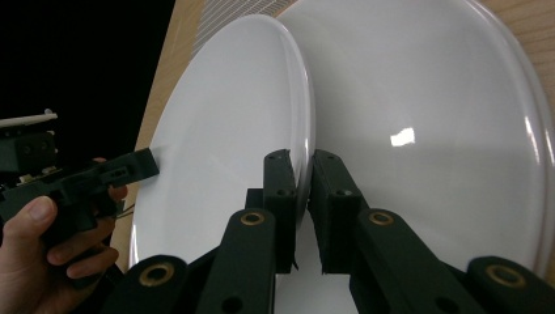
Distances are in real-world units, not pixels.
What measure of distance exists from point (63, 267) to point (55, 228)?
0.042 metres

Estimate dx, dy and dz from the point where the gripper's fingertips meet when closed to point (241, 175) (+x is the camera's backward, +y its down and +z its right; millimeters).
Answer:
(-88, 7, -34)

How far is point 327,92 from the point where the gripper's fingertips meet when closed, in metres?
0.066

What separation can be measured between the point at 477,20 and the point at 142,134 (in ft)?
1.585

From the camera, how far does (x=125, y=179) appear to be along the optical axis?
0.764 feet

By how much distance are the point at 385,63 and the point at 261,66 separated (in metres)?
0.077

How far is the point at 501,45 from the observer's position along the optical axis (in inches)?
3.82

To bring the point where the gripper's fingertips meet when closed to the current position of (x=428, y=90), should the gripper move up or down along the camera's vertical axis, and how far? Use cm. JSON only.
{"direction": "up", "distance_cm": 3.4}

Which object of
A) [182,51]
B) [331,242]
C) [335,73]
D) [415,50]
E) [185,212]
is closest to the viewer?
[331,242]

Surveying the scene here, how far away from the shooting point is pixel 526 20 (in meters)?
0.096

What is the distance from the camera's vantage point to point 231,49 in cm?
19.1

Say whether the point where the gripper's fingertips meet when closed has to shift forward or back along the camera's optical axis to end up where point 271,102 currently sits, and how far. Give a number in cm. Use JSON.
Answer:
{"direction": "forward", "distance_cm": 6.6}

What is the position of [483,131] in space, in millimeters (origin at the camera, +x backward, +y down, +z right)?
(-97, -9, 71)

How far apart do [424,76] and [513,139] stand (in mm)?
43

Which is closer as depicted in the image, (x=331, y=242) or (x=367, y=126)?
(x=331, y=242)

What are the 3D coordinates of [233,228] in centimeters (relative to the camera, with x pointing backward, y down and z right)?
(-6.5, 1.6, -1.0)

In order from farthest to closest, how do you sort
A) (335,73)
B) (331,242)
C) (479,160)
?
(335,73) → (479,160) → (331,242)

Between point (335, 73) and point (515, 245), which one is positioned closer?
point (515, 245)

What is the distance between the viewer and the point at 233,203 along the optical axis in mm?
200

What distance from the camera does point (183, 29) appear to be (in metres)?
0.439

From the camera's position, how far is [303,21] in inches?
7.46

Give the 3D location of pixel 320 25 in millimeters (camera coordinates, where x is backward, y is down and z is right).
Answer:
(-176, -82, 27)

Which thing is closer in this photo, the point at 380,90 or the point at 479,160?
the point at 479,160

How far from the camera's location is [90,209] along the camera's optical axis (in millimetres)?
241

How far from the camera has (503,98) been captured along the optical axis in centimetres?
9.4

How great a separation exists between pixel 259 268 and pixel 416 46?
11.9 cm

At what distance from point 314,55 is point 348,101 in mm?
45
